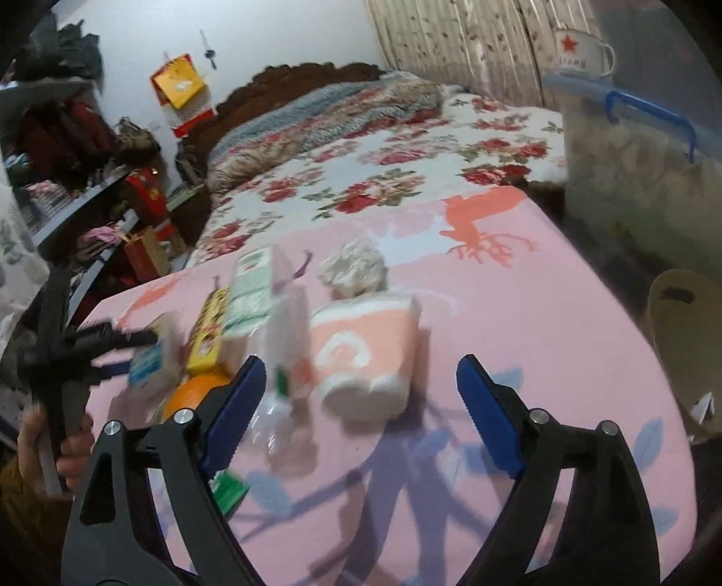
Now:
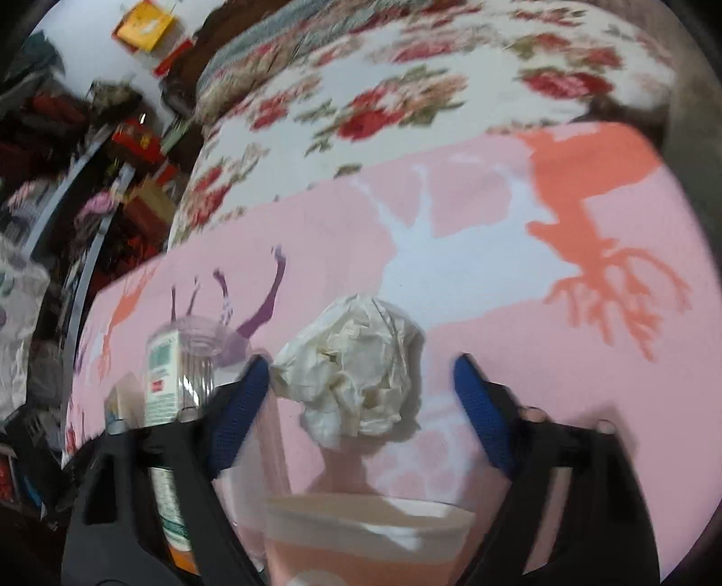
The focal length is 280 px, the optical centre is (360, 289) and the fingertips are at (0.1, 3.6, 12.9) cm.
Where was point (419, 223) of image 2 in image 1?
[387, 235]
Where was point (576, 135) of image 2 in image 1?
[476, 195]
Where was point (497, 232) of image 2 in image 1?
[424, 234]
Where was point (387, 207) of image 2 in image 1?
[371, 230]
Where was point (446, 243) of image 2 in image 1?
[400, 240]
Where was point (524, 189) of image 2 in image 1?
[441, 219]
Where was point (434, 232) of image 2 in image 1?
[395, 237]
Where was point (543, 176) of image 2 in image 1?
[453, 213]
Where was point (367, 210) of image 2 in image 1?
[360, 231]
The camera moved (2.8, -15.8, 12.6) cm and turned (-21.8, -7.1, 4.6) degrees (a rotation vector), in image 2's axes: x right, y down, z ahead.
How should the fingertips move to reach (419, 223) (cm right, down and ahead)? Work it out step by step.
Same point in image 1: (387, 235)
Lens distortion: small
With the camera's turn undone = (387, 235) rotated by (21.8, 7.1, -4.6) degrees = (421, 102)
Parallax in y = 102 - 223 = -121 px
Pixels from centre = 102 - 289 = -187 px
Depth = (focal length * move down - pixels from centre * move ahead) / parallax = (280 * (-15.8) - (-187) * 12.6) / (-121) = (-4424 - (-2356.2)) / (-121) = -2067.8 / (-121) = 17.1 cm
Right of the camera: about 3.8 cm
Down from the camera: about -4.2 cm
Offset = (right, down, depth) - fingertips = (3.8, -4.2, 17.1) - (0.1, 3.6, 12.9) = (3.7, -7.8, 4.2) cm
Is that point where the fingertips would close? no
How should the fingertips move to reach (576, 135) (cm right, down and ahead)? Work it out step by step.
Same point in image 1: (476, 195)
Lens distortion: too large to triangulate
Depth by eye: about 14.1 cm
Right of the camera: about 16.8 cm
Down from the camera: about -11.9 cm
Offset = (right, down, depth) - fingertips = (16.8, -11.9, 14.1) - (0.1, 3.6, 12.9) = (16.7, -15.5, 1.2) cm
Is that point where the fingertips would close? no
